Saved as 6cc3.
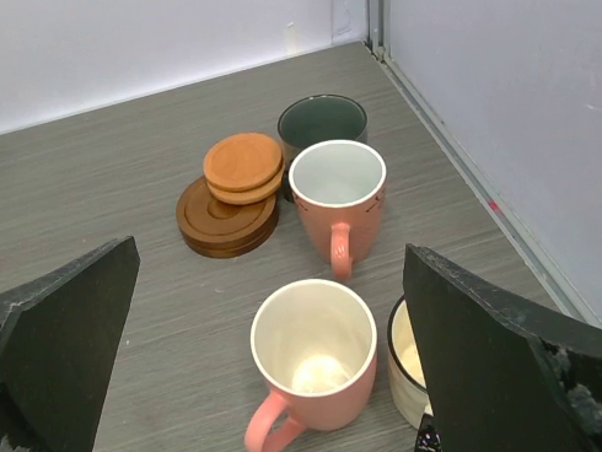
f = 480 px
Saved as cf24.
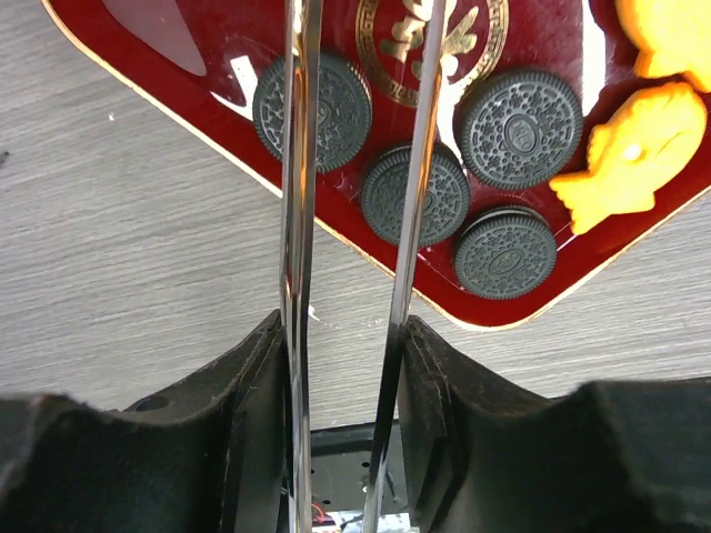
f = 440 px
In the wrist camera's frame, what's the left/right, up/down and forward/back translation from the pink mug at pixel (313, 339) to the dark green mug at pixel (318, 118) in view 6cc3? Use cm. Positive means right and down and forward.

[1.7, -19.2, 14.5]

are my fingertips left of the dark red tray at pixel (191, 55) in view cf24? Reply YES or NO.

NO

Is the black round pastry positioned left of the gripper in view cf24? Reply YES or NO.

NO

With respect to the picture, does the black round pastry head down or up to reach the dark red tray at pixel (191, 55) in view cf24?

up

